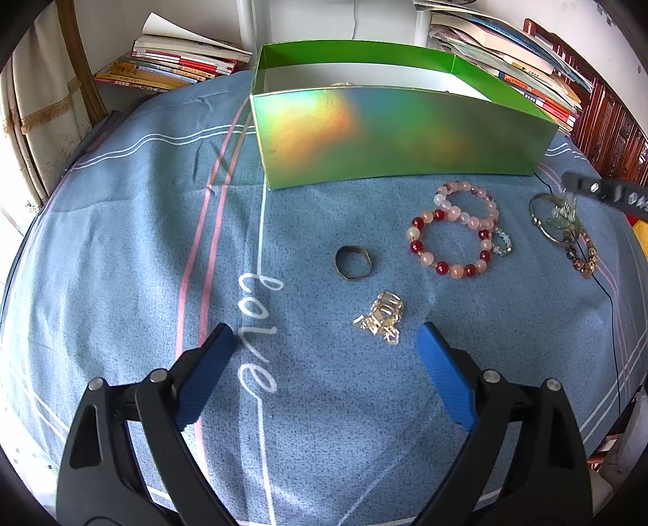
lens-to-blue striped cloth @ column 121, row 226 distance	16.0 cm.
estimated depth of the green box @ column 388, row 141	14.8 cm.
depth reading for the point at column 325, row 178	16.9 cm.
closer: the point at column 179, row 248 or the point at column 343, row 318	The point at column 343, row 318.
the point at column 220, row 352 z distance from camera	9.7 cm.
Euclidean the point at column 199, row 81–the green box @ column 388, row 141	39.3 cm.
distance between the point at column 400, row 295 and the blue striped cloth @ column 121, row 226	22.2 cm.
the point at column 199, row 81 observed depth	32.0 cm.
